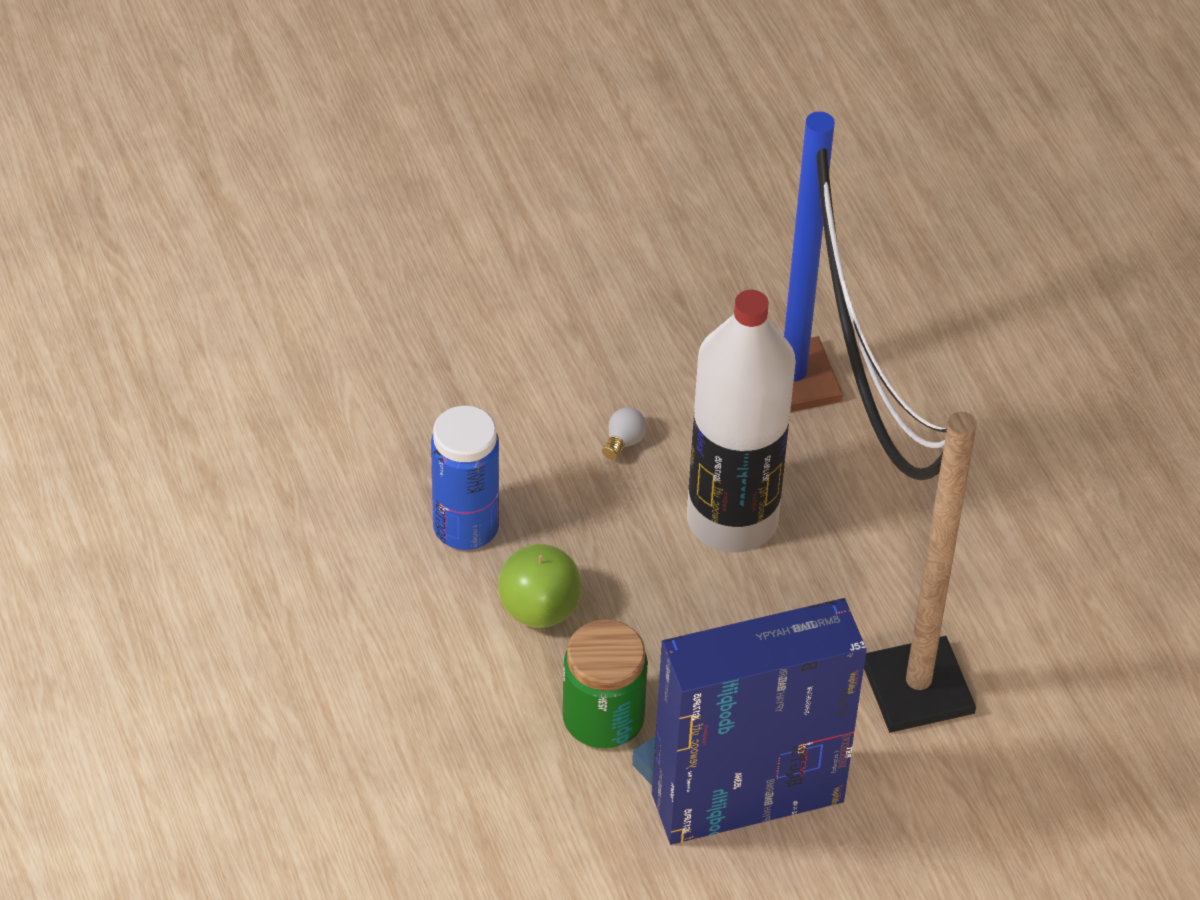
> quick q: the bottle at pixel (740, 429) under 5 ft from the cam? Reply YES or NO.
NO
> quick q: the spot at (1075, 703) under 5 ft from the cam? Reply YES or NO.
NO
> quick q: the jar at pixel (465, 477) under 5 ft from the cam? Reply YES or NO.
NO
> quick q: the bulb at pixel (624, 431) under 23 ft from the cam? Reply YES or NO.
YES
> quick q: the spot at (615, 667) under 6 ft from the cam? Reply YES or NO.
NO
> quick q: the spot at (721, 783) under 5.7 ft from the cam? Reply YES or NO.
NO
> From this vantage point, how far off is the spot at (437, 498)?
10.5 ft
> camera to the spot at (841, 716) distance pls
9.7 ft
